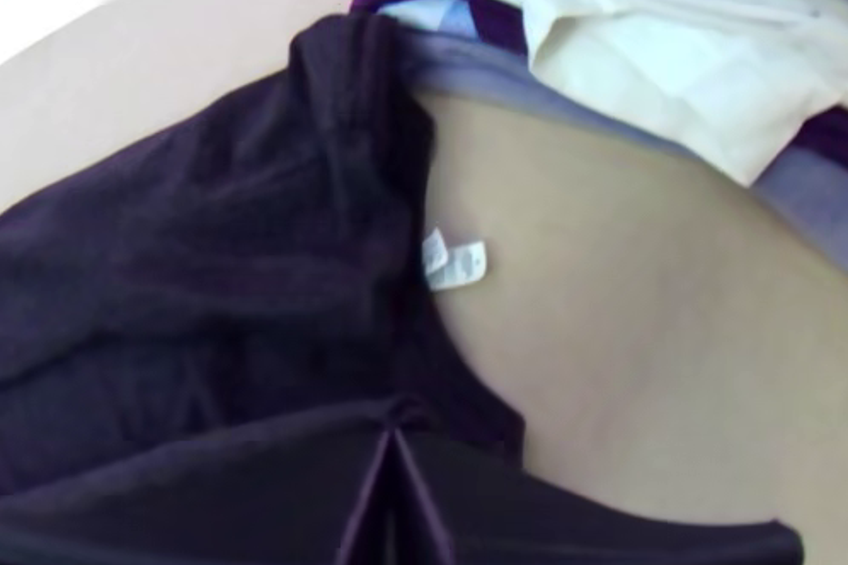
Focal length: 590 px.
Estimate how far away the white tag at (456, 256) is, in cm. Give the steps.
Real span ≈ 2.7 cm
Edge pixels: (423, 262), (485, 252)
Apparent span = √((485 − 423)² + (262 − 252)²) = 63 px
Depth = focal length × real span ÷ apparent span = 590 × 2.7 ÷ 63 = 25.3 cm
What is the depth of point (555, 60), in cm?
21.9
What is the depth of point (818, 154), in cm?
18.9
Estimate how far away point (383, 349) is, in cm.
24.4
